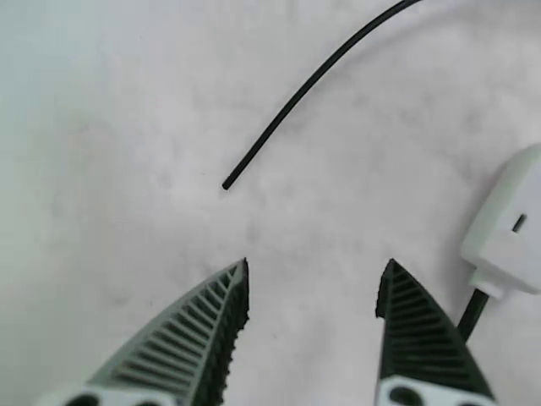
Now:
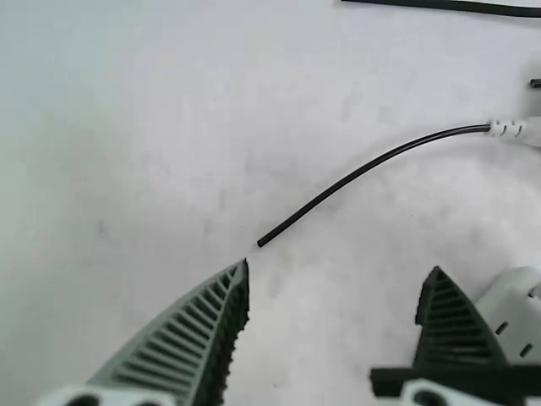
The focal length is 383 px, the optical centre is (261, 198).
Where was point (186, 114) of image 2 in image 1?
[112, 58]
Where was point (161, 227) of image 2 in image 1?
[116, 191]
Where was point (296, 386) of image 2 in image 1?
[296, 327]
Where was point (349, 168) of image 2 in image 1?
[308, 74]
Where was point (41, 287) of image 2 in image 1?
[12, 282]
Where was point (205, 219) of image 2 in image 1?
[161, 172]
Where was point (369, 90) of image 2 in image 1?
out of view
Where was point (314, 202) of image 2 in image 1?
[274, 124]
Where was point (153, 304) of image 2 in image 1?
[128, 275]
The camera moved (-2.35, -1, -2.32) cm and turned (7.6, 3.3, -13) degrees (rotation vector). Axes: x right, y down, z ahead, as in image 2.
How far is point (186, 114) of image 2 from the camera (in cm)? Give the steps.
Match in image 1: (112, 58)
Lens distortion: small
Without the rotation = (112, 58) rotated by (-7.6, -3.3, 13) degrees = (123, 79)
Disparity in x = 123 - 186 = -63 px
Pixels from centre = 123 - 261 = -138 px
Depth = (focal length * move right - pixels from centre * move ahead) / disparity = (383 * (-2.35) - (-138) * (-2.32)) / (-63) = (-900.05 - 320.16) / (-63) = -1220.21 / (-63) = 19.4 cm
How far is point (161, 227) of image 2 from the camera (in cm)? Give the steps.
Match in image 1: (116, 191)
Lens distortion: small
Without the rotation = (116, 191) rotated by (-7.6, -3.3, 13) degrees = (90, 206)
Disparity in x = 90 - 161 = -71 px
Pixels from centre = 90 - 261 = -171 px
Depth = (focal length * move right - pixels from centre * move ahead) / disparity = (383 * (-2.35) - (-171) * (-2.32)) / (-71) = (-900.05 - 396.72) / (-71) = -1296.77 / (-71) = 18.3 cm
